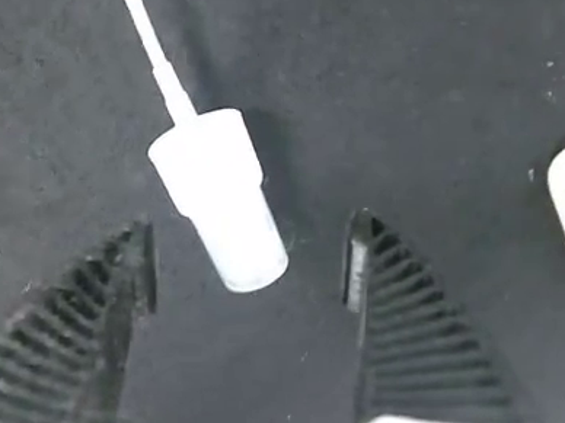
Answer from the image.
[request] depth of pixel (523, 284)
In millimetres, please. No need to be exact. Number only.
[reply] 191
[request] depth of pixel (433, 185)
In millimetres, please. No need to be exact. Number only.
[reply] 177
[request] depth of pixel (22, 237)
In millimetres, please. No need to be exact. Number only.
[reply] 166
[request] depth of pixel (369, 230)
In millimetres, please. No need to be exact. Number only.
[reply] 126
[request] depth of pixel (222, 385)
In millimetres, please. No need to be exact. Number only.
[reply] 191
